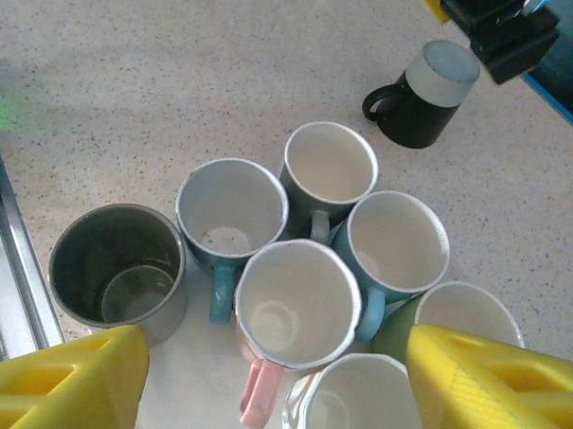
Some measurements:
What advance is still needed to bring the fingertips level with the black mug at x=416, y=107, in centimeters? Return JSON.
Answer:
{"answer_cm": 36.1}
Lateral offset, tool tip to the black mug at x=416, y=107, in centimeters? Return JSON. Use signs: + is right.
Answer:
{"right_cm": 16.3}
